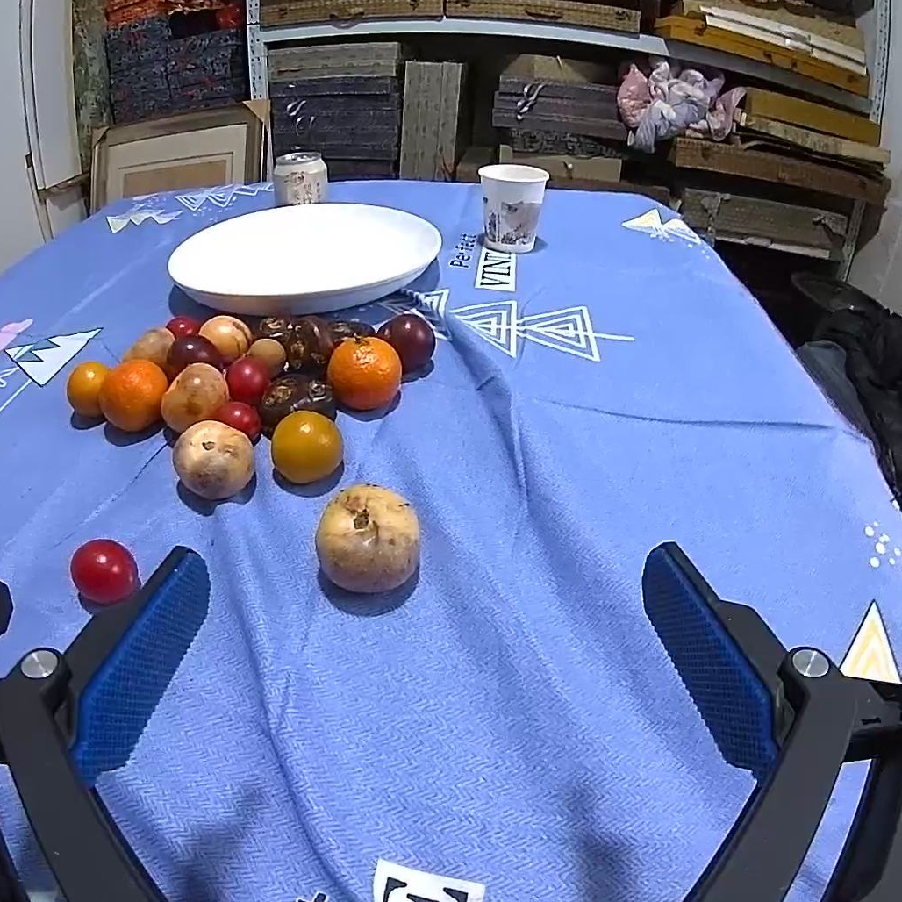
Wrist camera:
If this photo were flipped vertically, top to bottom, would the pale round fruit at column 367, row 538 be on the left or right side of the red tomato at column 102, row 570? right
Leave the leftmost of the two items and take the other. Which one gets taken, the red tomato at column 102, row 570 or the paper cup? the paper cup
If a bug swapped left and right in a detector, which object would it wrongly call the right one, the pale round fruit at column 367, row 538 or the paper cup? the pale round fruit
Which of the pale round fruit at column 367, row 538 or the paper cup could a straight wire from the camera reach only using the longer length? the paper cup
